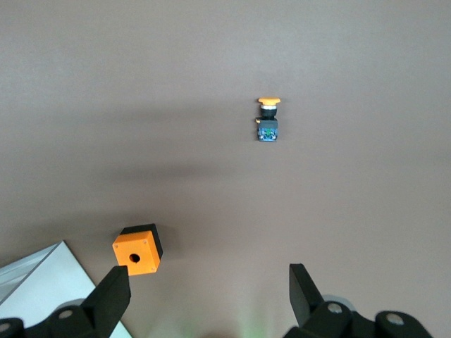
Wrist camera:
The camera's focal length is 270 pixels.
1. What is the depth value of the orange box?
0.532 meters
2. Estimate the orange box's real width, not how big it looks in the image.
0.091 meters
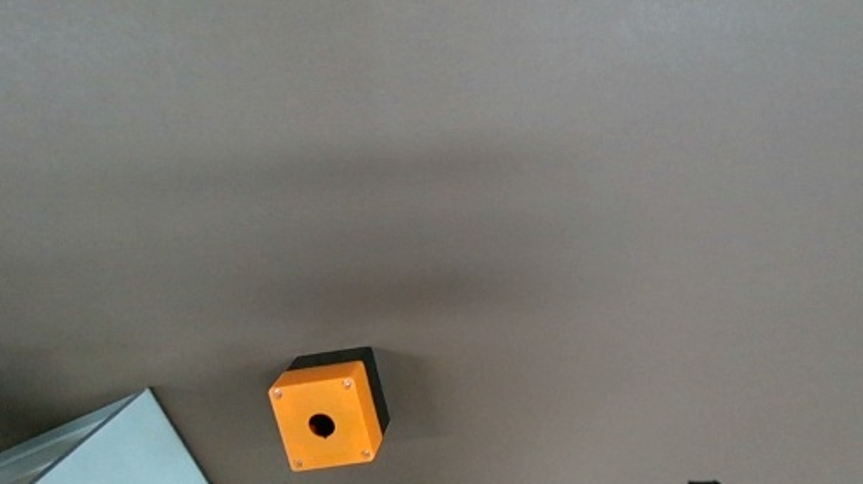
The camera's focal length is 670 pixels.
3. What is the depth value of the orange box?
0.538 meters
